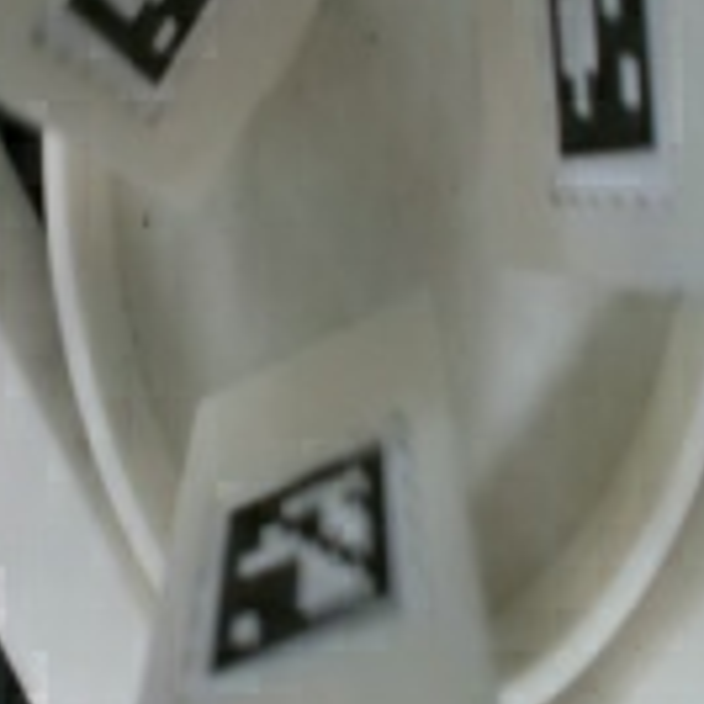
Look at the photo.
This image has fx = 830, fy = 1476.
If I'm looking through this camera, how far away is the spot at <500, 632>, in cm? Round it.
13
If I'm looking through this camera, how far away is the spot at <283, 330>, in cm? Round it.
14
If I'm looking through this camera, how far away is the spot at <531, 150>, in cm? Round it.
10
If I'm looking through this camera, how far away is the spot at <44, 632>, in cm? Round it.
13
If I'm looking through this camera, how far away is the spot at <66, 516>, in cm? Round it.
13
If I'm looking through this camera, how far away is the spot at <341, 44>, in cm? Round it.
14
